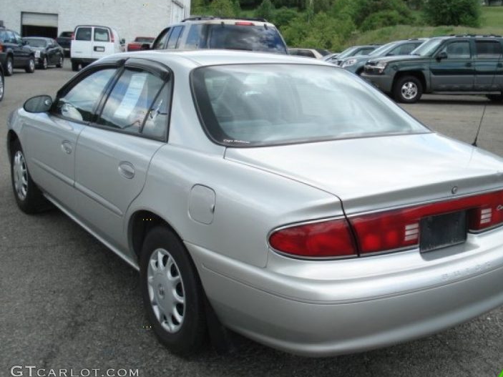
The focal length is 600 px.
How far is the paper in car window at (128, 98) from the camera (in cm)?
362.3
